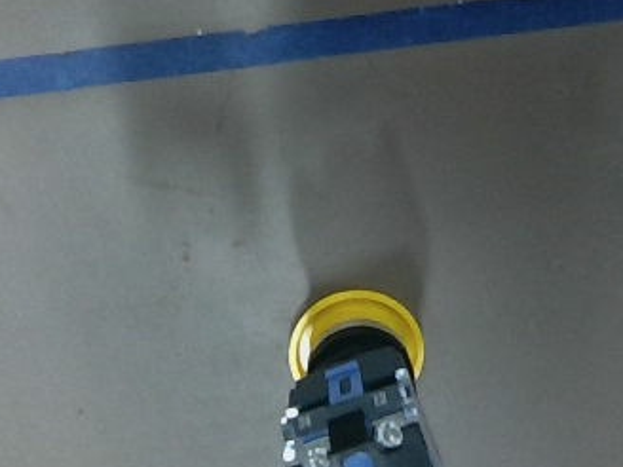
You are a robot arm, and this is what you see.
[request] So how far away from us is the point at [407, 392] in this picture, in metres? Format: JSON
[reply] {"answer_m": 0.199}
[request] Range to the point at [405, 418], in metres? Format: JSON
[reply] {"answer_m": 0.192}
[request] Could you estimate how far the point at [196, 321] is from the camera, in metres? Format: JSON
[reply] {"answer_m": 0.260}
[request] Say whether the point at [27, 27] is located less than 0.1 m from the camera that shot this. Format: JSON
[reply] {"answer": false}
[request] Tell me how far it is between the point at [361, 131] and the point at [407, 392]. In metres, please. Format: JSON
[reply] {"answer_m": 0.077}
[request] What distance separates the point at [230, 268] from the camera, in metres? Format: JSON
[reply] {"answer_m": 0.255}
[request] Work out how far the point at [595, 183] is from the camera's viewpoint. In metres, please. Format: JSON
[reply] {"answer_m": 0.247}
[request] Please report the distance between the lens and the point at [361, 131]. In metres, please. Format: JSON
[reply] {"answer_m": 0.242}
